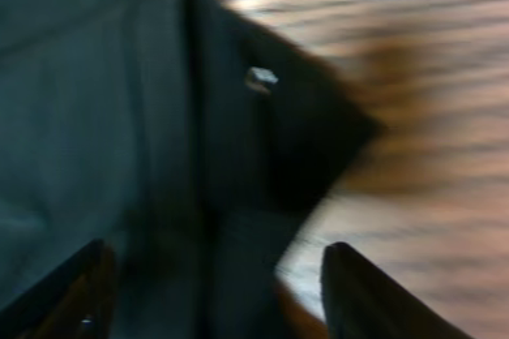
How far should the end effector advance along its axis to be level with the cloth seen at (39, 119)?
4.8 centimeters
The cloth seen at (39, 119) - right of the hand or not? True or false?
false
